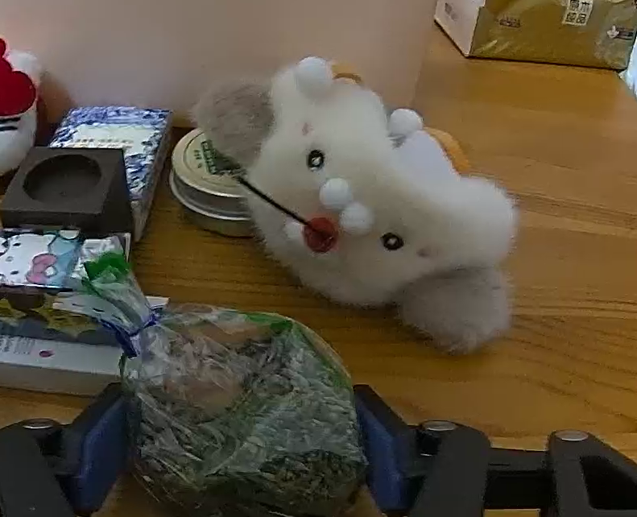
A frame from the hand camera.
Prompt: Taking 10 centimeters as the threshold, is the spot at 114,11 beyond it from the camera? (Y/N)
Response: Y

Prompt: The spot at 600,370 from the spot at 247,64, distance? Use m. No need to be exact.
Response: 0.17 meters

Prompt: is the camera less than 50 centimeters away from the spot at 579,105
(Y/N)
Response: Y

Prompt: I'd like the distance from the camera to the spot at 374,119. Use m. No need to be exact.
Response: 0.17 meters

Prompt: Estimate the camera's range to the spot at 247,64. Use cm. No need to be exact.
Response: 23 centimeters

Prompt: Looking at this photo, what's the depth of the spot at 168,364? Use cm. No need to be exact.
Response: 12 centimeters

